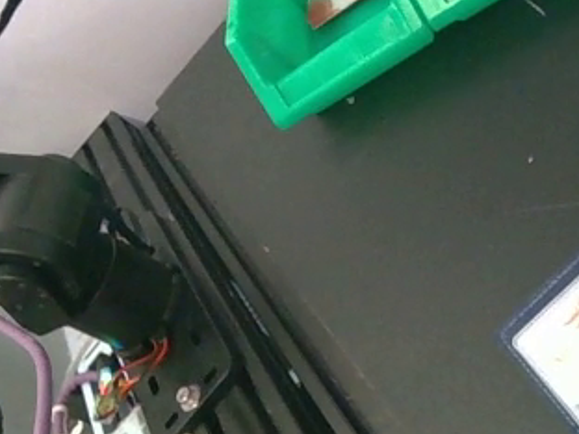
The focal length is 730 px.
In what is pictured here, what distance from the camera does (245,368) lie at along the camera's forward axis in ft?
1.40

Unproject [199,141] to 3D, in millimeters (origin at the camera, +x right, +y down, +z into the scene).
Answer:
(-74, -63, 604)

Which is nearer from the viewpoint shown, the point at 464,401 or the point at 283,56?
the point at 464,401

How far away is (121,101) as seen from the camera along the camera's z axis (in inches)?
29.72

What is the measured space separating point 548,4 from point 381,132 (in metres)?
0.12

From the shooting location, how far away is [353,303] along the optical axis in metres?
0.40

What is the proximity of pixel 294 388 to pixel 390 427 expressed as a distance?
7.6 cm

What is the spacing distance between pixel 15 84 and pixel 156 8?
15.5 cm

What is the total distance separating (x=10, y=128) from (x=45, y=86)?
5.5 cm

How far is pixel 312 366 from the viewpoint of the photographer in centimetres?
39.8

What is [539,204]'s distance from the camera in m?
0.34

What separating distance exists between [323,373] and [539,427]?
0.13 m

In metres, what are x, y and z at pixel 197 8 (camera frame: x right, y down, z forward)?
(-0.093, -0.214, 0.737)

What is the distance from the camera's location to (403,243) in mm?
392

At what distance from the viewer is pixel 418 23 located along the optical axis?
0.42 m

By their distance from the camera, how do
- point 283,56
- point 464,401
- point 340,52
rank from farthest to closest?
point 283,56 > point 340,52 > point 464,401

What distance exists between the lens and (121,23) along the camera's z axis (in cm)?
71.7

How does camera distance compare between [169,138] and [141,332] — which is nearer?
[141,332]

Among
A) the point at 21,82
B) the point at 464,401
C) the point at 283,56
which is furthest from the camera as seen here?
the point at 21,82

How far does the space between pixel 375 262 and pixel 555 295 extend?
0.11 metres

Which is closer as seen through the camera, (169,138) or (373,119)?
(373,119)

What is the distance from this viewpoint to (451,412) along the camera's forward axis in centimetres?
32.4

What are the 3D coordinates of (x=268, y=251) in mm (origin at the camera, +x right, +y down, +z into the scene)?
(-13, 21, 470)
